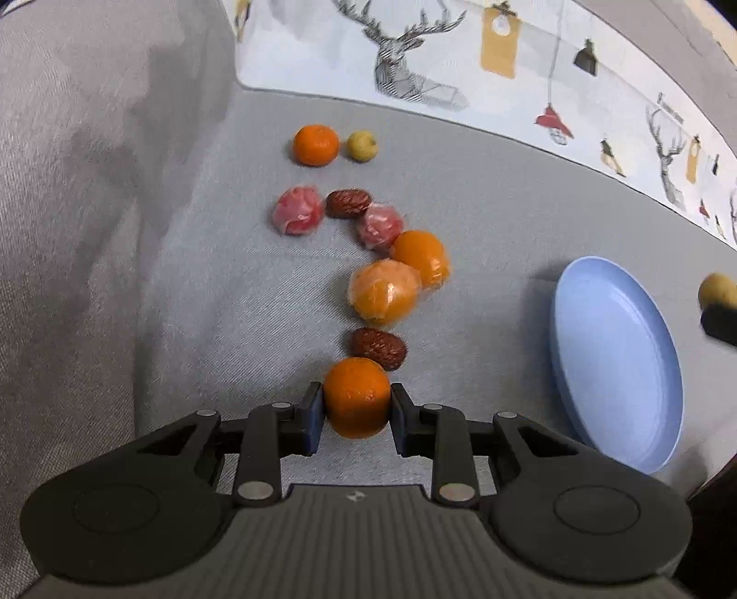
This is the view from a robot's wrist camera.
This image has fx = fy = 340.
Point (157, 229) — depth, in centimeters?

19cm

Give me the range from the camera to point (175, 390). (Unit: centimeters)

17cm

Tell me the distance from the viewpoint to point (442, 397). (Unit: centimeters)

20cm

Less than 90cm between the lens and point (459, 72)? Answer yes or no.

yes

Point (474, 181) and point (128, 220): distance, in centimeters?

29cm

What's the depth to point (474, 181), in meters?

0.30m

